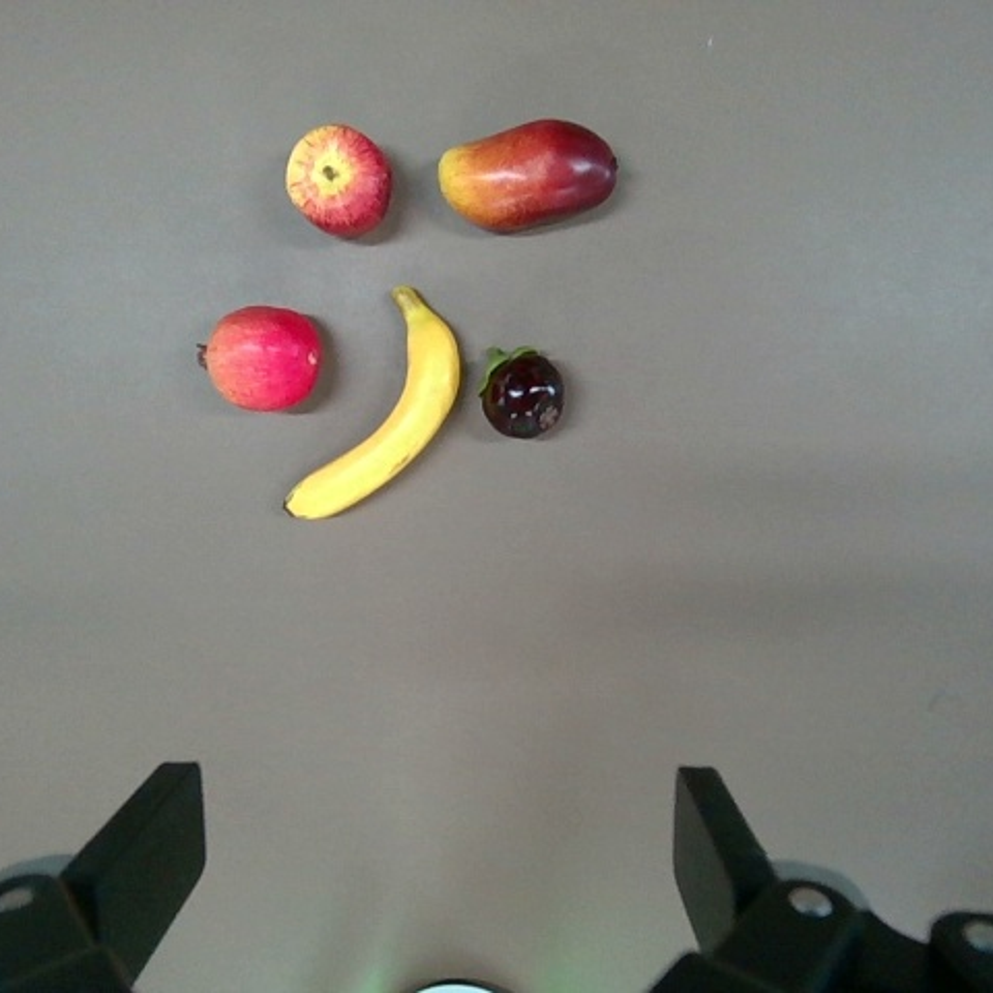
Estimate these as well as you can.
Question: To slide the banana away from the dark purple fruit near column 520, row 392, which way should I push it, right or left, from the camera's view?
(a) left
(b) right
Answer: (a) left

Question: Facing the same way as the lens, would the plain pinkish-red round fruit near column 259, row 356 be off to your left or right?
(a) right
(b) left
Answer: (b) left

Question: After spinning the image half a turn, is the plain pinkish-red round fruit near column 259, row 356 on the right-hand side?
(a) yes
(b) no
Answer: (a) yes

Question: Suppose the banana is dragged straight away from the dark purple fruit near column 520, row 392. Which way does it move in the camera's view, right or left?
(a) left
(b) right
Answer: (a) left

